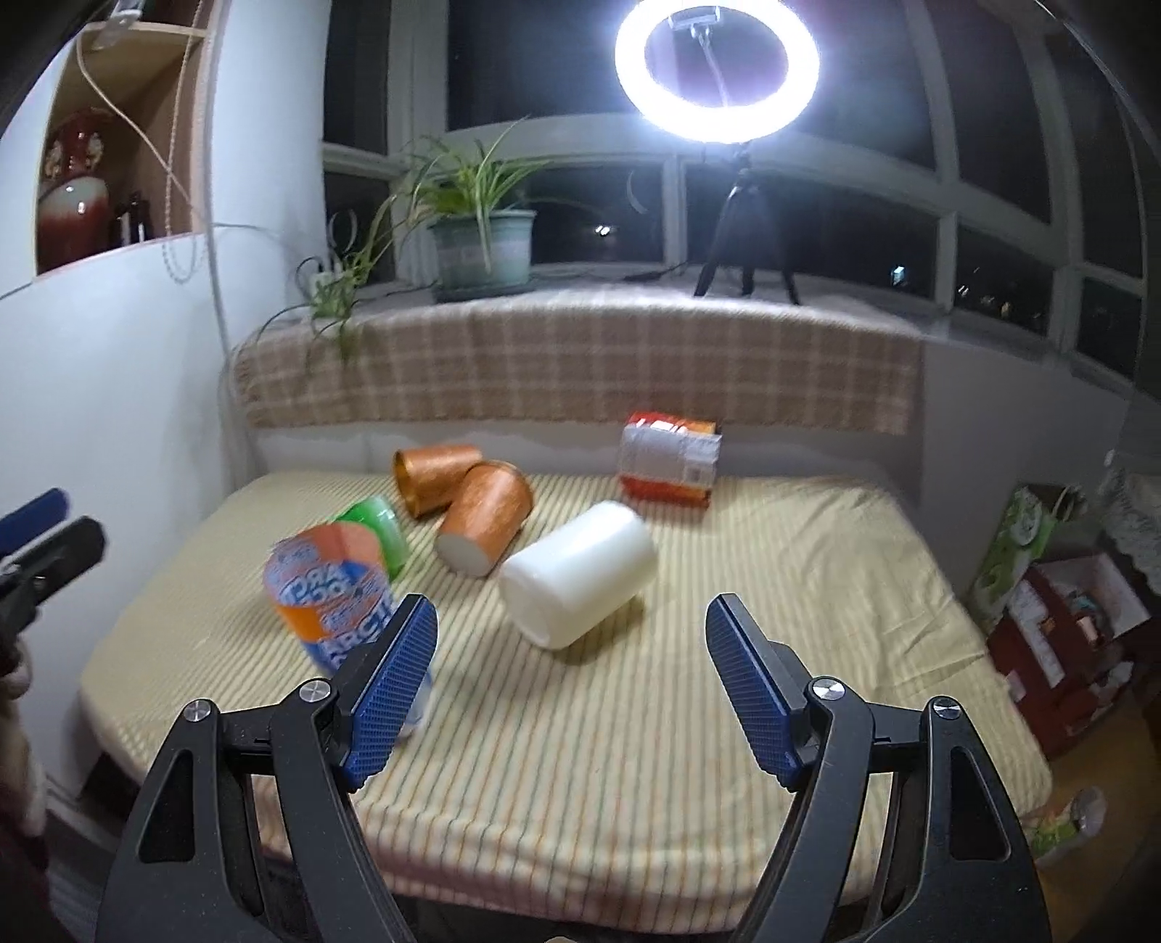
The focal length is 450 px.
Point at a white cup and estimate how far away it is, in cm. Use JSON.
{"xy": [578, 574], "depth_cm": 26.9}
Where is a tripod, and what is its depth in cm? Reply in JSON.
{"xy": [739, 227], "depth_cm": 43.9}
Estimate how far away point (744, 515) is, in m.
0.411
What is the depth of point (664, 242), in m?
1.036
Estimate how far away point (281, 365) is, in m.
0.499
